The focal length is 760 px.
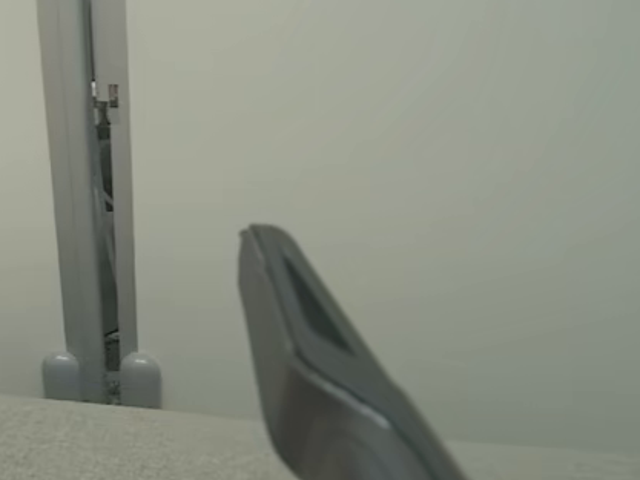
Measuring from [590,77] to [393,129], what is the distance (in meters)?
0.13

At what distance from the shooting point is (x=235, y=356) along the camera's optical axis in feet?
2.27

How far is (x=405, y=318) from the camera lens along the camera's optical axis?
0.68m

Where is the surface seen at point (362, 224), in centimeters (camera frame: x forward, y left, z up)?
(64.8, -3.1, 1.3)

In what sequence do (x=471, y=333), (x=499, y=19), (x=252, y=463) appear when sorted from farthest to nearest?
(x=471, y=333)
(x=499, y=19)
(x=252, y=463)

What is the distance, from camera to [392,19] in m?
0.59

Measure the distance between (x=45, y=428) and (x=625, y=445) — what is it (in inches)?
19.31

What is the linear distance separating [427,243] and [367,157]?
84mm

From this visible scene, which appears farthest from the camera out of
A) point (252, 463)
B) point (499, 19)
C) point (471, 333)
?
point (471, 333)

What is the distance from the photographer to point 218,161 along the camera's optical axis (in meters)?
0.63

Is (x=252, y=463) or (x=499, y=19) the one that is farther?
(x=499, y=19)

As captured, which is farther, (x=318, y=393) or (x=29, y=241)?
(x=29, y=241)

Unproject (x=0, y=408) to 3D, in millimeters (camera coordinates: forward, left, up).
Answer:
(413, 178, -99)

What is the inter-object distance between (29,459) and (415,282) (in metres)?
0.38

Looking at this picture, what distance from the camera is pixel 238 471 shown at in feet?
1.23

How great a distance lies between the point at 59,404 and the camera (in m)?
0.43

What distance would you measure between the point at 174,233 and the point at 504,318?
26.8cm

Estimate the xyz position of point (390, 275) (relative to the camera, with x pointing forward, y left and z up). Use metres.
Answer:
(0.663, -0.052, -0.027)

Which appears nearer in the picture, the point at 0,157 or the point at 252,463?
the point at 252,463

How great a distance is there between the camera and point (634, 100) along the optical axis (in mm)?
610

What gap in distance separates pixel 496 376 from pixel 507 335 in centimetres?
3.8

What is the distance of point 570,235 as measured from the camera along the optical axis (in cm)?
64.6

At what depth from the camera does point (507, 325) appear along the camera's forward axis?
676 millimetres
